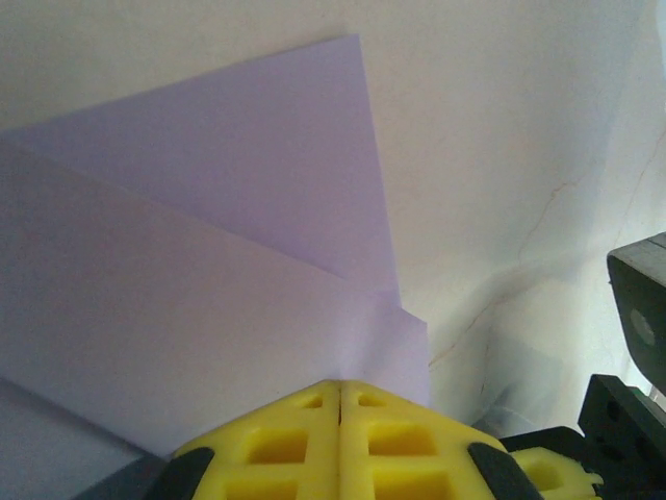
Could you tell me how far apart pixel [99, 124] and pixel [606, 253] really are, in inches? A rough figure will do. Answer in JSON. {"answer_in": 9}
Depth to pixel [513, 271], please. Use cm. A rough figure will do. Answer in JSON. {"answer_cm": 14}
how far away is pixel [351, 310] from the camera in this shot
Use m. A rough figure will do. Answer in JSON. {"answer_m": 0.09}
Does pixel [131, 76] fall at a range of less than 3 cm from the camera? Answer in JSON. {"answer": false}
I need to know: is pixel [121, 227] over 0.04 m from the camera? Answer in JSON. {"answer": true}
